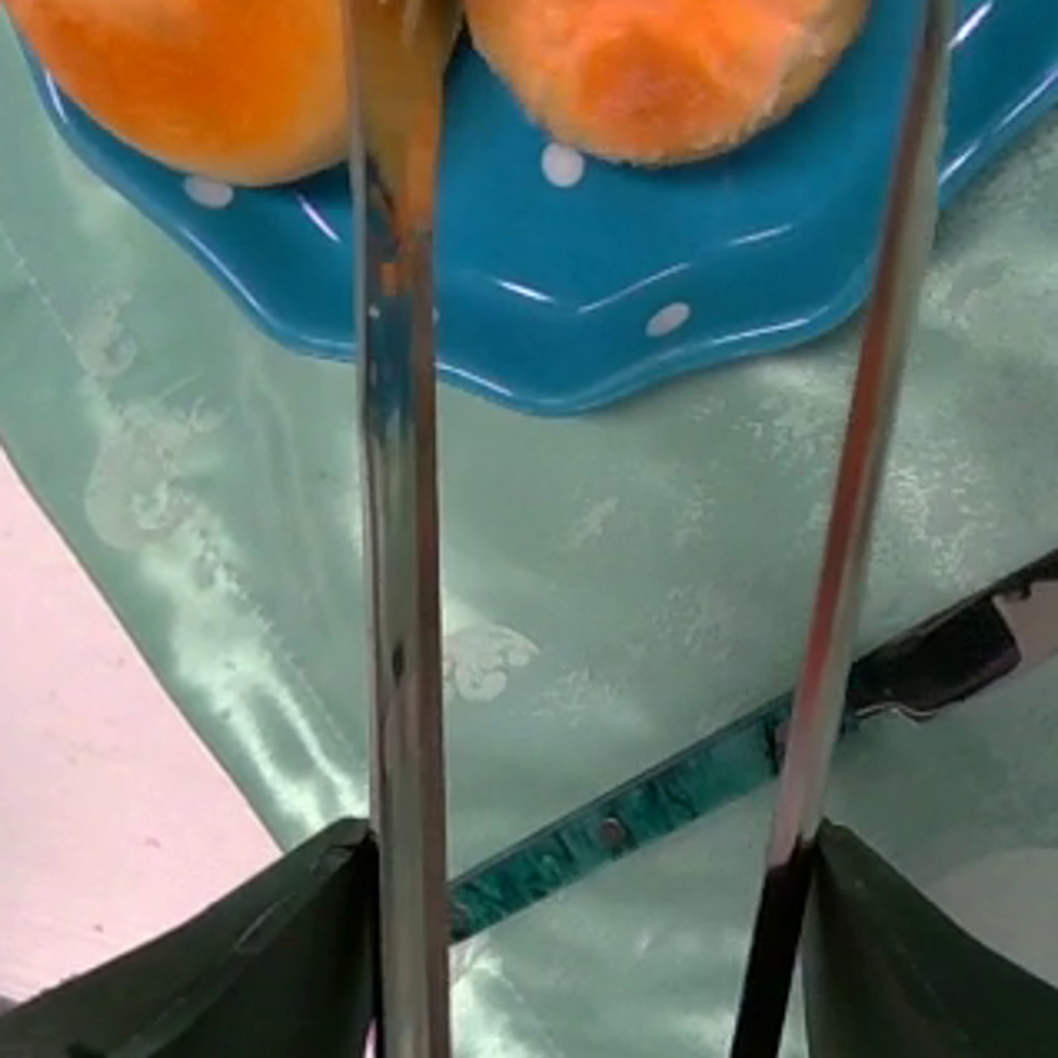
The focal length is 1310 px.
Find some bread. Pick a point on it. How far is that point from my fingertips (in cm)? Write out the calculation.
Where the fingertips would meet: pixel (591, 854), depth ≈ 14.9 cm
Bread: pixel (657, 24), depth ≈ 17.0 cm
Ahead = object depth - fingertip depth = 17.0 - 14.9 = 2.1 cm
Right of the fingertips ≈ 0.8 cm
Down from the fingertips ≈ -10.6 cm
Total distance = sqrt(ahead^2 + right^2 + down^2) = sqrt(2.1^2 + 0.8^2 + (-10.6)^2) = 10.8 cm
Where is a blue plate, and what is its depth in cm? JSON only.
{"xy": [597, 281], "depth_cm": 22.1}
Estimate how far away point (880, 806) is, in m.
0.26
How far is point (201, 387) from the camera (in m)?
0.26
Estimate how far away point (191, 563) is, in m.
0.27
